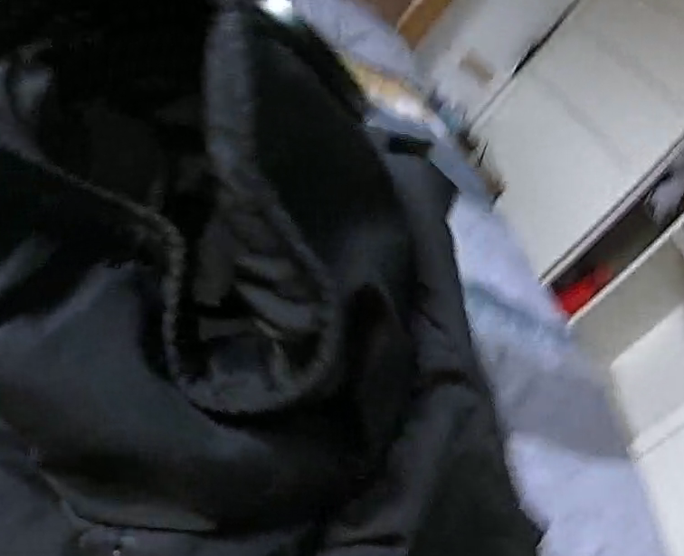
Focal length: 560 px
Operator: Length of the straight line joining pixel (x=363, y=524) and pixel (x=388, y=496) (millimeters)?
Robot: Around 7 millimeters, point to point.
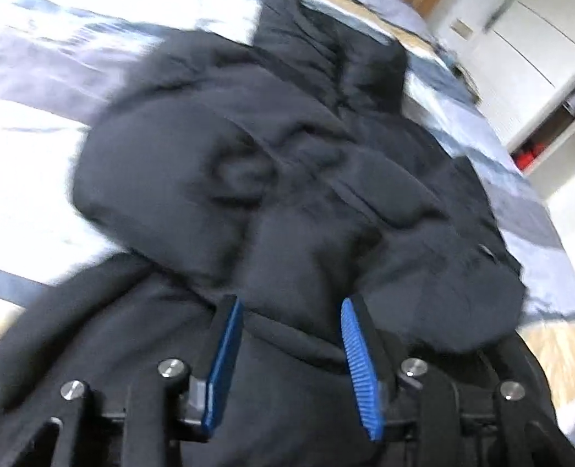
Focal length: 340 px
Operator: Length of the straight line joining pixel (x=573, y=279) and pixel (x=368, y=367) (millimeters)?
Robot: Around 948 millimeters, point to point.
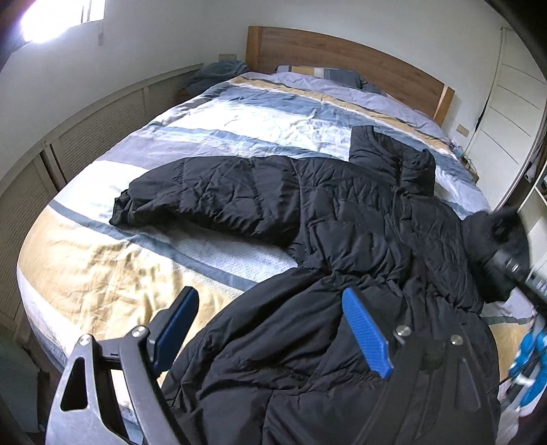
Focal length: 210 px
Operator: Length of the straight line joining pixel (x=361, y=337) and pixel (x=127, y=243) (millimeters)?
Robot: Around 368 millimeters, point to point.
